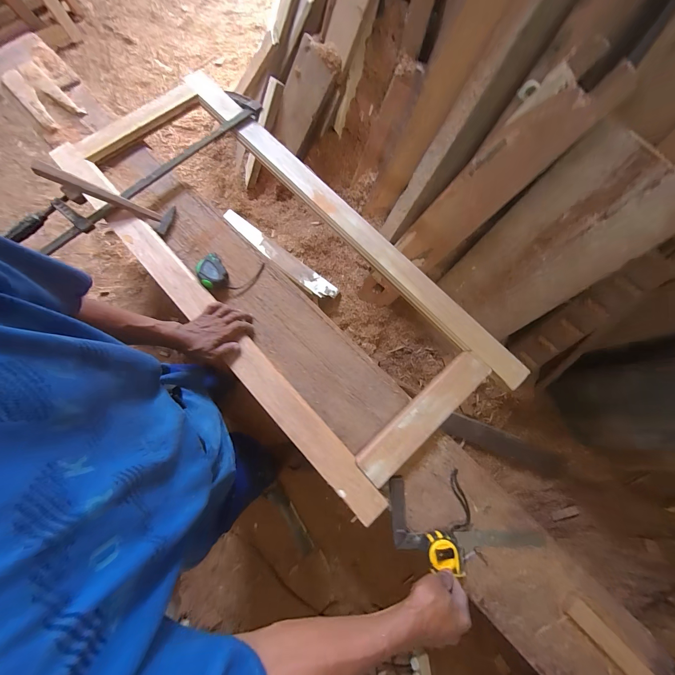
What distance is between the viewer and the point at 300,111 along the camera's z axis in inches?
45.05

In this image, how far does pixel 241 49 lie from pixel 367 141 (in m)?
1.04

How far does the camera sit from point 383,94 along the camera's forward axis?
0.99 meters

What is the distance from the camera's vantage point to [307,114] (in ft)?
3.72

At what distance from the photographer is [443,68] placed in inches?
31.82

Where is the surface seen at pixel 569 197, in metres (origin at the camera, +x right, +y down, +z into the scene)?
(0.537, -0.325, 0.703)

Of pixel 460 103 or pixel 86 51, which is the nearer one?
pixel 460 103

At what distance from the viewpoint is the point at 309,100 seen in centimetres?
110.5

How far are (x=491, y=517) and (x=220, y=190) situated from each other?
1.61 metres

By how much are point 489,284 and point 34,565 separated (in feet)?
3.34

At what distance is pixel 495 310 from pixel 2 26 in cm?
240.6

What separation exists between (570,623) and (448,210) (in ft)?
3.10

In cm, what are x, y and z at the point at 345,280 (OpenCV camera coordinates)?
(3.3, -22.9, 121.7)

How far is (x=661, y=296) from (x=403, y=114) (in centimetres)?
95.5

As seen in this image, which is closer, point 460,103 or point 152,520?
point 152,520

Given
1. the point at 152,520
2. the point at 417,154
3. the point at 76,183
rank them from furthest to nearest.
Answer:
the point at 417,154 > the point at 76,183 > the point at 152,520

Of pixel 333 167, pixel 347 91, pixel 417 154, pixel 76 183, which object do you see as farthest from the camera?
pixel 333 167

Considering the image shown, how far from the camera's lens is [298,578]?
115.1 centimetres

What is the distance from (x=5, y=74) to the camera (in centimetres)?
81.4

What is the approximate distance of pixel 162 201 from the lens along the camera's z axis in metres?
0.78

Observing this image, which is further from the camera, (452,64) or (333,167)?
(333,167)

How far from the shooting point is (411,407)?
64.7 centimetres

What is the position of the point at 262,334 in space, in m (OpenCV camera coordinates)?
(-0.175, -0.008, 0.708)
